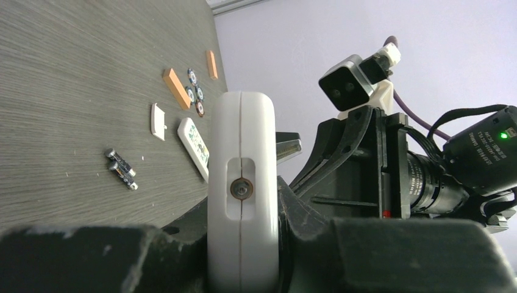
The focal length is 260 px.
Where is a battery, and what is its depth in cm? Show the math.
Location: (110, 152)
Edge pixels: (107, 150), (133, 176)
Span in pixels = sqrt((133 - 107)^2 + (176 - 150)^2) = 37 px
True span: about 4.2 cm
Distance = focal length * true span / span in pixels = 260 * 4.2 / 37 = 29.5 cm
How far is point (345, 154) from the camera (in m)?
0.191
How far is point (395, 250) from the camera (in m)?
0.033
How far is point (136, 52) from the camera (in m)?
0.381
